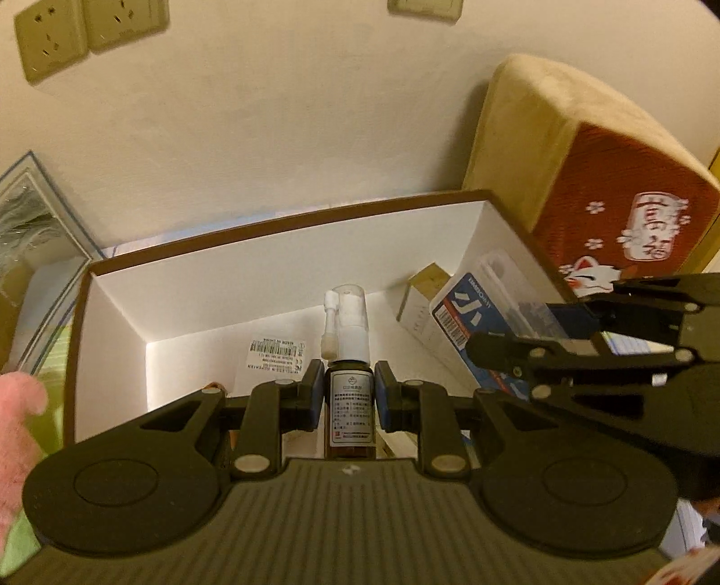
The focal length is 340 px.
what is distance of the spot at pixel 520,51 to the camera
Close to 30.5 cm.
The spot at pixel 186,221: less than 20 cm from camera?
no
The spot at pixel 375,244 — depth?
The spot at pixel 375,244 sits about 27.6 cm away.
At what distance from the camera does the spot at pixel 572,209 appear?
About 21.5 cm from the camera.
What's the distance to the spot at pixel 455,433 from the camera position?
Roughly 7.2 cm.
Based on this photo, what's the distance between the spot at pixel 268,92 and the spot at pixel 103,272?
23.2 cm or so.
